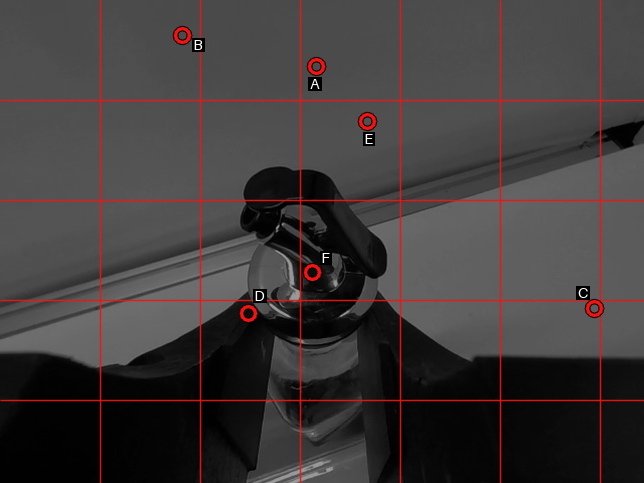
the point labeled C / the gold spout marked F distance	0.445 metres.
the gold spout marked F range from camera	0.096 metres.
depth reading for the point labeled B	0.295 metres.
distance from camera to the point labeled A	0.351 metres.
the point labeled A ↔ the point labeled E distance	0.095 metres.
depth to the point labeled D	0.108 metres.
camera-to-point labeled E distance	0.425 metres.
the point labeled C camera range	0.426 metres.
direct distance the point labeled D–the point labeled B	0.270 metres.
